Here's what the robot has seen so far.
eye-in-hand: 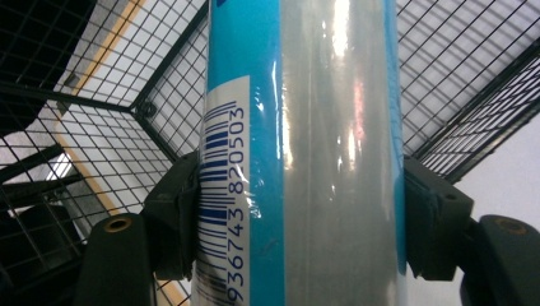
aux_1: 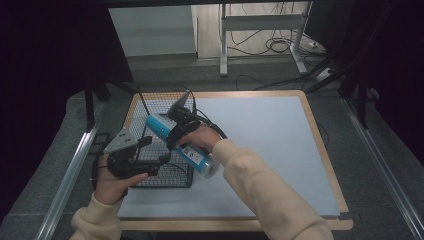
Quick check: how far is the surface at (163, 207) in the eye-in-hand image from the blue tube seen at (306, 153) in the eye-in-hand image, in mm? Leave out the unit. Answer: 35
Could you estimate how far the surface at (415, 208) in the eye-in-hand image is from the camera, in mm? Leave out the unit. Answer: 66
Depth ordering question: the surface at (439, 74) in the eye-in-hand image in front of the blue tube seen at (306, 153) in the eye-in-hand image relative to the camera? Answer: no
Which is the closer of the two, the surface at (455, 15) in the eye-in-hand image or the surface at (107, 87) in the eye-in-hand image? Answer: surface at (455, 15) in the eye-in-hand image
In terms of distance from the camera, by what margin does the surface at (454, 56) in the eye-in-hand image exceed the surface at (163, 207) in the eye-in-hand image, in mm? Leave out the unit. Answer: 114
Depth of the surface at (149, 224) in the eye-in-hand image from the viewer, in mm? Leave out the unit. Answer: 64
